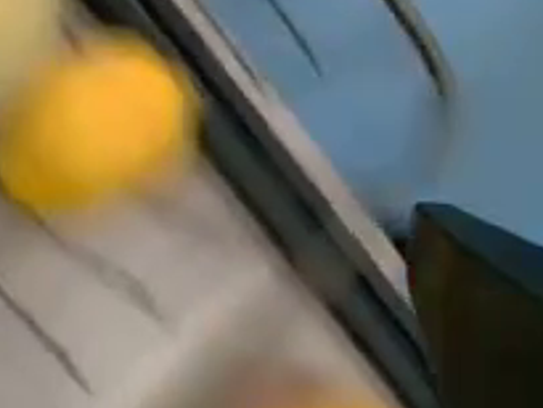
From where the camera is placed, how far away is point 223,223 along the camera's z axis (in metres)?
0.325

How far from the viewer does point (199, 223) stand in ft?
1.053

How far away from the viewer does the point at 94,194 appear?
0.262 meters

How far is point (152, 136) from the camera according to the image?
264 mm

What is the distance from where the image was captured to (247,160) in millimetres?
317

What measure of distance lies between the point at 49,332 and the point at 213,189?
7.9 centimetres

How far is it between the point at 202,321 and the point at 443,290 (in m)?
0.228

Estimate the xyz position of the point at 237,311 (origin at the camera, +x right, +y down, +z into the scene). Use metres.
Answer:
(-0.014, 0.039, 0.330)

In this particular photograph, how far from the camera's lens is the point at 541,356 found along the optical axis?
87 mm

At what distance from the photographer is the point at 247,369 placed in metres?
0.333

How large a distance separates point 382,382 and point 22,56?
200mm

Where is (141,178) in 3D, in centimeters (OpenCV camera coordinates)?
(-4.1, -0.8, 26.8)

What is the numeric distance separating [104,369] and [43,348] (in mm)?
24

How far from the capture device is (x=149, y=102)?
0.859 feet

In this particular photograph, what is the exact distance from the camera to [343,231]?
0.336 m

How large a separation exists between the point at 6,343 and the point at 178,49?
11.8 centimetres

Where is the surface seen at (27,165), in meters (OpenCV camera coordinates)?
(-0.073, -0.011, 0.252)

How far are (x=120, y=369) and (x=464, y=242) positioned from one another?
9.11 inches
